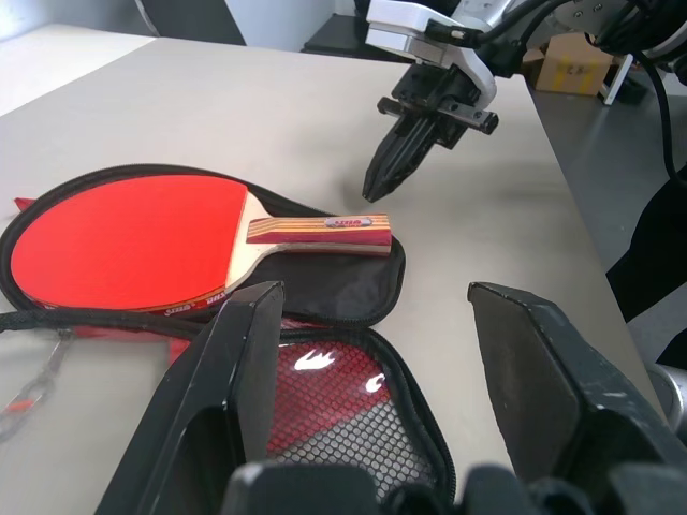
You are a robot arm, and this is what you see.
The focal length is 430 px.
Prompt: Estimate depth: pixel (172,400). In m, please.
Response: Roughly 0.062 m.

Prompt: From where this photo was taken, how far away is pixel (427,446), in m?
Response: Roughly 0.191 m.

Prompt: Estimate the camera's range to pixel (99,318). In m, please.
Response: Roughly 0.230 m.

